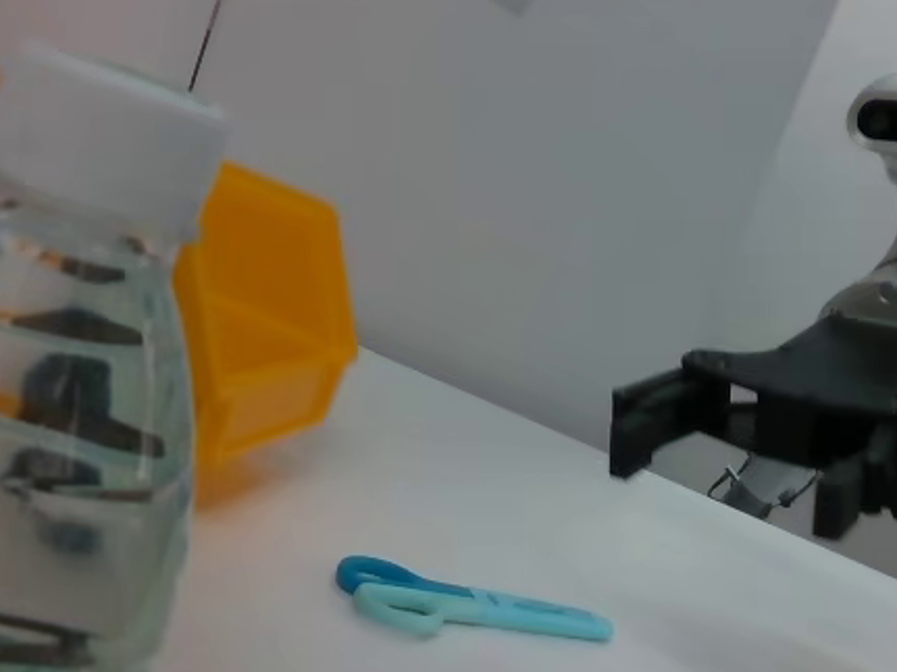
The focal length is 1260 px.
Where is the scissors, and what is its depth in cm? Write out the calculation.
Location: (469, 600)
Edges: (335, 581), (571, 640)
Size in the image = √((571 - 335)² + (640 - 581)²) = 243 px
True size ≈ 10.0 cm
Distance from the camera = focal length · true size / size in the image = 1260 · 10.0 / 243 = 51.9 cm
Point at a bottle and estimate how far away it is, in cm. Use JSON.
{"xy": [3, 508], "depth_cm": 16.5}
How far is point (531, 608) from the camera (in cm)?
50.8
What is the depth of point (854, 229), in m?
2.27
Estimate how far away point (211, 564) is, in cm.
45.9
